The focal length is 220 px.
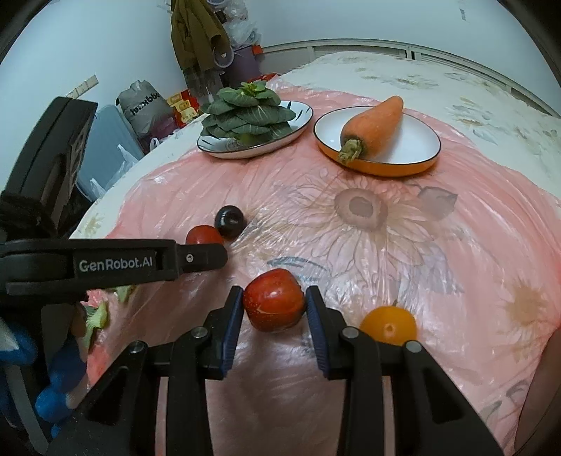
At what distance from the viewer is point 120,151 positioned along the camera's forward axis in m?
0.981

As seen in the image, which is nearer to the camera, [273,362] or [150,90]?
[273,362]

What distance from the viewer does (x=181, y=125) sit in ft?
4.475

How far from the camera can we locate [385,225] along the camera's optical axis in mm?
163

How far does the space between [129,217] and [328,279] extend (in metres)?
0.257

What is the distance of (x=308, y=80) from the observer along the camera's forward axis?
1.571 feet

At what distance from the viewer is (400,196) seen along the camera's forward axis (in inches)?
7.00

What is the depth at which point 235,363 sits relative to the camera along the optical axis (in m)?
0.126

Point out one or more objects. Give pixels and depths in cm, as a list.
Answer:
- bigger red apple [274,304]: 10.2 cm

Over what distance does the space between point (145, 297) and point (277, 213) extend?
148 millimetres

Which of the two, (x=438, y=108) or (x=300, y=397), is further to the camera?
(x=438, y=108)

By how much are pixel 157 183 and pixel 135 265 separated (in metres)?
0.248

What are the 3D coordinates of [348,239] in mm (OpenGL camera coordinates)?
(58, -4, -163)

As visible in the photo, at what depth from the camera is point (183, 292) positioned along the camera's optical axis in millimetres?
166

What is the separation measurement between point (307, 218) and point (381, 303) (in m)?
0.094

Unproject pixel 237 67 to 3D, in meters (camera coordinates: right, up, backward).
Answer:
(-0.321, 1.439, -1.426)

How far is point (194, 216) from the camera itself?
21.4 cm

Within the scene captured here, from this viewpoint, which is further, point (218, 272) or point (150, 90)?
point (150, 90)
